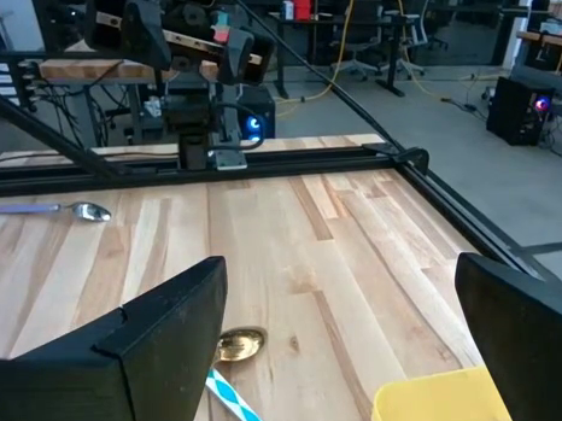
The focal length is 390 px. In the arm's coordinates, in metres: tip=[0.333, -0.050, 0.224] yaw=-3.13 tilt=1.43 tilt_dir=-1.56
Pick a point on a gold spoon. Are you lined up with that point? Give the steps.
Gold spoon: at (241, 340)
Going straight down, the gripper lands: below the image
Gap right in the image ≈ -0.080 m
Gap up in the image ≈ 0.190 m
Image right, in the arm's axes = (cos(yaw), sin(yaw)) = (cos(-3.13), sin(-3.13)) = (-1.000, -0.012)
Image up, in the arm's axes = (-sin(yaw), cos(yaw)) = (0.012, -1.000)
Move = gap right × image right + gap up × image up = -0.080 × (-1.000, -0.012) + 0.190 × (0.012, -1.000) = (0.082, -0.189) m
New position = tip + move = (0.333, -0.050) + (0.082, -0.189) = (0.415, -0.239) m
Distance to move = √(0.082² + (-0.189)²) = 0.206 m
Lined up (within 0.02 m)? 0.206 ≥ 0.02, so no
